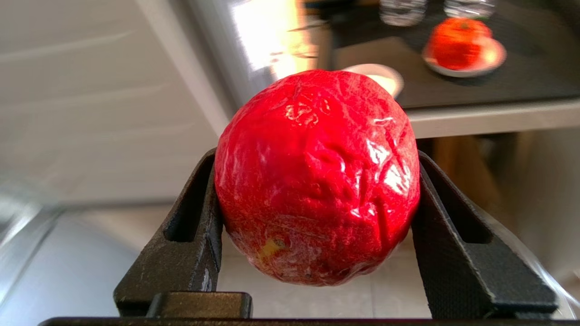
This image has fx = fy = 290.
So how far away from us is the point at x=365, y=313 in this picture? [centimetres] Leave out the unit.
99.0
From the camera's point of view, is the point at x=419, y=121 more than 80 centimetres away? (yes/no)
No.
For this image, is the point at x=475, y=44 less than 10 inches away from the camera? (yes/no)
No.
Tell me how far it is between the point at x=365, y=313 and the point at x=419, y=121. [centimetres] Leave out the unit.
81.5
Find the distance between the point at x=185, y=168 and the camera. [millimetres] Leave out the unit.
399
